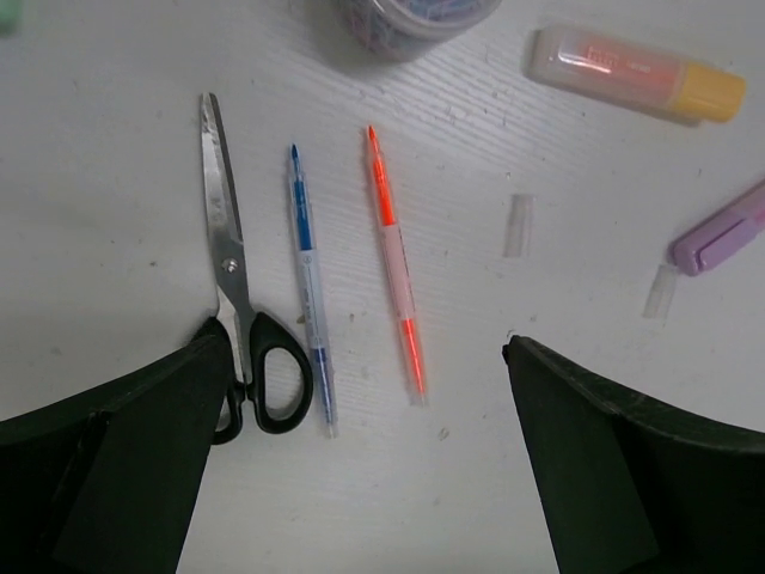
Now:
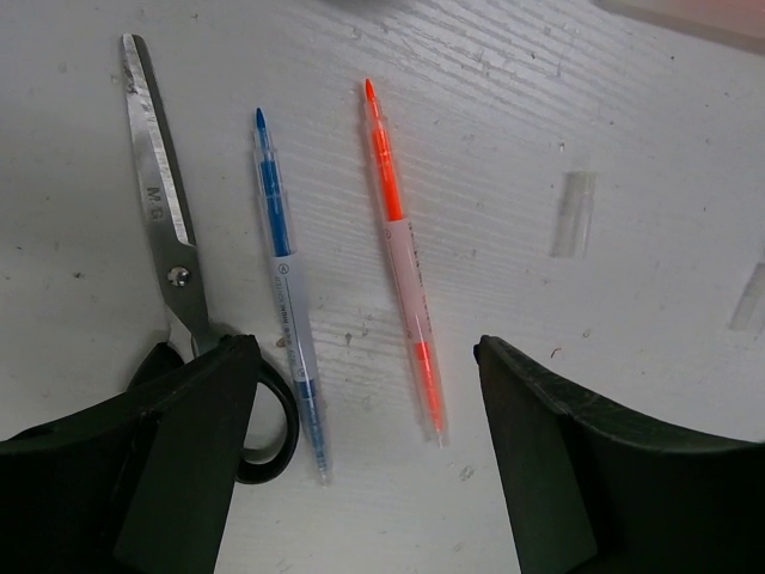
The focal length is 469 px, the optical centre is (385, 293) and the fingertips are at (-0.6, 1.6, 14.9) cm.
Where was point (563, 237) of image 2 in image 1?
[512, 242]
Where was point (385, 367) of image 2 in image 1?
[379, 340]
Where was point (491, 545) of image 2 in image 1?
[465, 501]
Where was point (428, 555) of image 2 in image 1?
[413, 507]
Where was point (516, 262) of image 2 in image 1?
[478, 260]
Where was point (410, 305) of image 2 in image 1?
[399, 291]
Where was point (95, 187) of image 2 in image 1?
[173, 197]
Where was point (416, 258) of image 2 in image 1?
[404, 255]
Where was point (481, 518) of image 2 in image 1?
[455, 474]
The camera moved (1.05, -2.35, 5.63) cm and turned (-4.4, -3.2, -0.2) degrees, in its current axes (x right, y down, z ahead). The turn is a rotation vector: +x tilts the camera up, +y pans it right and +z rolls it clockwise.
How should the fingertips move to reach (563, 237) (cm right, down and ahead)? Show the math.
Same point in image 1: (512, 242)
Lens distortion: small
Corrected for the turn = (512, 242) rotated by (4.4, 3.2, 0.2) degrees = (542, 204)
Disparity in y = 204 − 237 = -33 px
Pixels from centre = 204 − 293 = -89 px
Depth = (focal length × move down − pixels from centre × move ahead) ÷ disparity = (469 × (-2.35) − (-89) × 5.63) ÷ (-33) = (-1102.15 − (-501.07)) ÷ (-33) = -601.08 ÷ (-33) = 18.2 cm
Right of the camera = (x − centre x) × depth ÷ focal length = (563 − 385) × 18.2 ÷ 469 = 6.9 cm
Down from the camera = (y − centre y) × depth ÷ focal length = (237 − 293) × 18.2 ÷ 469 = -2.2 cm
Offset = (right, down, depth) − fingertips = (6.9, -2.2, 18.2) − (-0.6, 1.6, 14.9) = (7.5, -3.8, 3.3) cm
Would closing now pinch that exact spot? no
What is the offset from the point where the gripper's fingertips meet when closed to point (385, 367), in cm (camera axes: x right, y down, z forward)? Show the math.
Same point in image 1: (379, 340)
Lens distortion: small
Corrected for the turn = (379, 340) rotated by (4.4, 3.2, 0.2) degrees = (405, 304)
Disparity in y = 304 − 367 = -63 px
Pixels from centre = 304 − 293 = 11 px
Depth = (focal length × move down − pixels from centre × move ahead) ÷ disparity = (469 × (-2.35) − 11 × 5.63) ÷ (-63) = (-1102.15 − 61.93) ÷ (-63) = -1164.08 ÷ (-63) = 18.5 cm
Right of the camera = (x − centre x) × depth ÷ focal length = (385 − 385) × 18.5 ÷ 469 = 0.0 cm
Down from the camera = (y − centre y) × depth ÷ focal length = (367 − 293) × 18.5 ÷ 469 = 2.9 cm
Offset = (right, down, depth) − fingertips = (0.0, 2.9, 18.5) − (-0.6, 1.6, 14.9) = (0.6, 1.3, 3.6) cm
Would closing now pinch that exact spot? no
